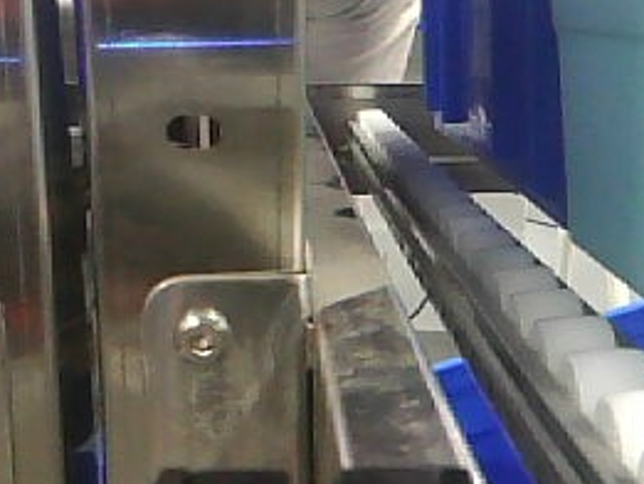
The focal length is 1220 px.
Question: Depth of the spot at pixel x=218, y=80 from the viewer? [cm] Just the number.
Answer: 26.3

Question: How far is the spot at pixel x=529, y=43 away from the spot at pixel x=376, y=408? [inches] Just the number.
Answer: 11.6

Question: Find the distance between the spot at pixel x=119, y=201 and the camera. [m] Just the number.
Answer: 0.270

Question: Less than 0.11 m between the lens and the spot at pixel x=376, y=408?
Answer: No

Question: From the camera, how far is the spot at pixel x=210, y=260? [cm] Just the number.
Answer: 28.1

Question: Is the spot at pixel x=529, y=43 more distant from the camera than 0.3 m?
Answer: Yes

